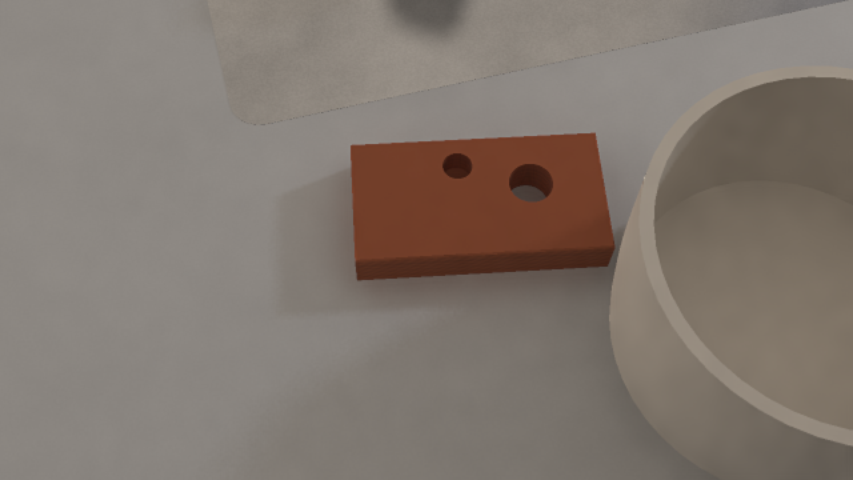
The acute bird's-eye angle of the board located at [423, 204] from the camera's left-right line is 4°.
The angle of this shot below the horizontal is 63°.
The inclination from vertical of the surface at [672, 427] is 5°.
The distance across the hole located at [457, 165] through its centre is 0.9 cm.
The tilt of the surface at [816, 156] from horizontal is 87°.
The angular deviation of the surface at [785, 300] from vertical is 90°.
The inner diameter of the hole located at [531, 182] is 1.3 cm.
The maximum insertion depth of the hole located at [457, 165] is 0.9 cm.
